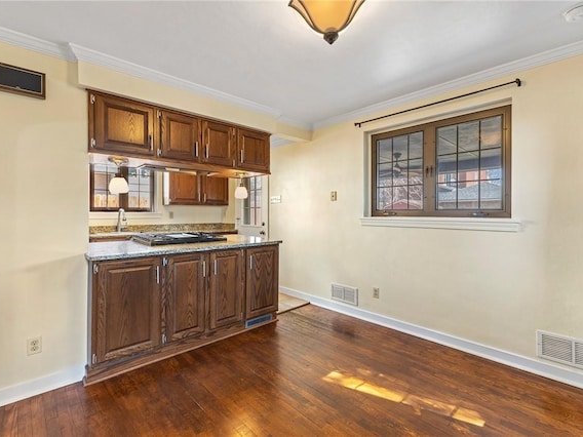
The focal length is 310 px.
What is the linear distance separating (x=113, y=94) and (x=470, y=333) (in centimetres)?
378

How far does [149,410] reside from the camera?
204 centimetres

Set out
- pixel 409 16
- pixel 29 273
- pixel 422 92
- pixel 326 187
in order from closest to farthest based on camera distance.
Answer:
1. pixel 409 16
2. pixel 29 273
3. pixel 422 92
4. pixel 326 187

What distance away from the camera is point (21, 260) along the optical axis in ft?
7.44

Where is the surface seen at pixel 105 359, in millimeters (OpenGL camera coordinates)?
(-1417, -1077, -2397)

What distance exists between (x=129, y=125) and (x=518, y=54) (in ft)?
10.6

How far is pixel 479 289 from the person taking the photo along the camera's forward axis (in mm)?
2716

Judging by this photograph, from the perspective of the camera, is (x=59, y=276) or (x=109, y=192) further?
(x=109, y=192)

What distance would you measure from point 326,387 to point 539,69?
118 inches

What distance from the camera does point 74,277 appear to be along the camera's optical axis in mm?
2466

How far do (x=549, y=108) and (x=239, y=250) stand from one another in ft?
9.86

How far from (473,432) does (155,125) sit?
10.8 feet

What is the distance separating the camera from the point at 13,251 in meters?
2.25

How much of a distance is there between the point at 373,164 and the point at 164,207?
3.54 metres

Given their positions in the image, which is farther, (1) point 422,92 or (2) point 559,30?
(1) point 422,92

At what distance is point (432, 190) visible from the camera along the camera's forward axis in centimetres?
311

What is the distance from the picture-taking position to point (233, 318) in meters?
3.20

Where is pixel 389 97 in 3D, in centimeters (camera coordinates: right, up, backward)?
(107, 131, -327)

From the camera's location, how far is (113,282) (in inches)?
96.2

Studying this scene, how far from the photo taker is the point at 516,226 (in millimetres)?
2470

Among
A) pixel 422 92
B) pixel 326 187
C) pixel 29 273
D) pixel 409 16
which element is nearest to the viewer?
pixel 409 16

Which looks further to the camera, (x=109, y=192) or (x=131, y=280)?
(x=109, y=192)

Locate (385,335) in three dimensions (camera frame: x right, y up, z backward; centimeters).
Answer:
(99, -124, -317)
